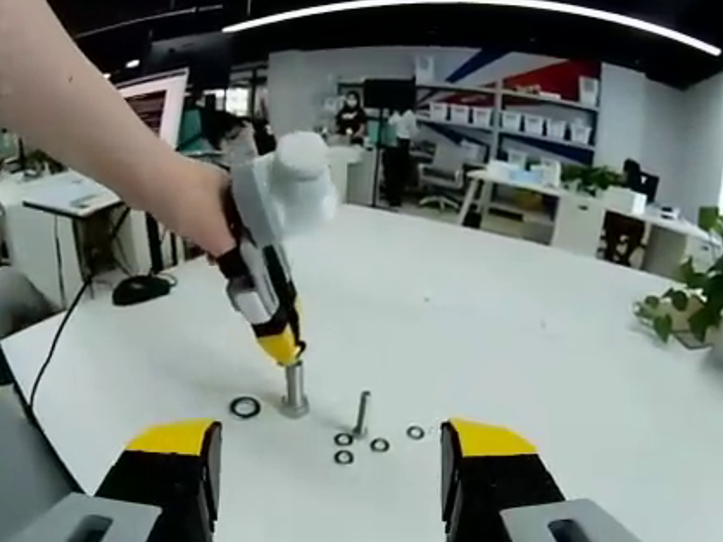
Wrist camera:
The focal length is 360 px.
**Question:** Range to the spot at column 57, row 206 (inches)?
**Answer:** That's 20.0 inches.

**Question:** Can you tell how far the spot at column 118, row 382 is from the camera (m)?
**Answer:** The spot at column 118, row 382 sits about 0.365 metres away.

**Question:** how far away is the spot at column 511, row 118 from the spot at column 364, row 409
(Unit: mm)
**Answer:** Just about 5453 millimetres.

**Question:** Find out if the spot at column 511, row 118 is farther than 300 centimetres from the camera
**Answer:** yes

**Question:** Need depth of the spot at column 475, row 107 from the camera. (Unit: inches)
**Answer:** Its depth is about 193.2 inches.

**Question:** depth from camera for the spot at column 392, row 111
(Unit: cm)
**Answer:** Depth: 403.1 centimetres.

